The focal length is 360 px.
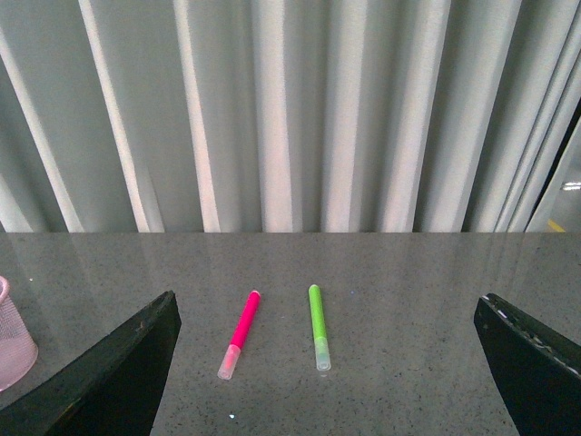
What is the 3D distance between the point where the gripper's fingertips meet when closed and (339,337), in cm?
36.7

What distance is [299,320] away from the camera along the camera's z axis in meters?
0.470

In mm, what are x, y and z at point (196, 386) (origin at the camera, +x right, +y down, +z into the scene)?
(-101, 176, 385)

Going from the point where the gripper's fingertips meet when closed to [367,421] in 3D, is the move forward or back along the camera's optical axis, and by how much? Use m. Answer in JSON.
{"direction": "forward", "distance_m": 0.249}

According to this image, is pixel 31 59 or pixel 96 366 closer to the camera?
pixel 96 366

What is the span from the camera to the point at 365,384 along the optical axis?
0.385 m

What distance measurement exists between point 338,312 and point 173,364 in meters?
0.213

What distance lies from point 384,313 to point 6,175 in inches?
26.28

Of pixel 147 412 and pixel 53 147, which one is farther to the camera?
pixel 53 147

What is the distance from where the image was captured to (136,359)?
78 millimetres

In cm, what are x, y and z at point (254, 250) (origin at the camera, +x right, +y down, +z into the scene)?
(-6.3, 4.8, 62.6)

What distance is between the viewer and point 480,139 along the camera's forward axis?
56.6cm

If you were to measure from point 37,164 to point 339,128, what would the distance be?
1.775ft

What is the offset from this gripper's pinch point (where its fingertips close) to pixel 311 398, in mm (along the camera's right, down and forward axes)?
(14, 159, 272)

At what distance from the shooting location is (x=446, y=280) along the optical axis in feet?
1.781

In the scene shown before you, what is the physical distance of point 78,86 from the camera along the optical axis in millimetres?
572

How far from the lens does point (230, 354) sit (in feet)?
1.336

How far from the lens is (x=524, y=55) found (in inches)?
20.46

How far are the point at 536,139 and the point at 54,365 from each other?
2.410 ft

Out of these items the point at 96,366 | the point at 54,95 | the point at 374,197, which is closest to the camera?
the point at 96,366

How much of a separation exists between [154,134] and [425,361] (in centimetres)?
53.2

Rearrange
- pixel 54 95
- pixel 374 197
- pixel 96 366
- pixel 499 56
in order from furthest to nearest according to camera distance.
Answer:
pixel 374 197, pixel 54 95, pixel 499 56, pixel 96 366

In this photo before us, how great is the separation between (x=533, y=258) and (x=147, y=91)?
685 mm

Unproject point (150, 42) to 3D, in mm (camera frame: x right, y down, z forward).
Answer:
(-215, -274, 546)

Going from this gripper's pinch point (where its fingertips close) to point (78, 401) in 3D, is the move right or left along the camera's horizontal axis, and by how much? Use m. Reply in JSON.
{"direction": "left", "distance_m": 0.044}

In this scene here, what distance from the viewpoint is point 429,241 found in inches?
25.36

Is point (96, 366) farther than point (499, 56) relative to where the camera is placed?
No
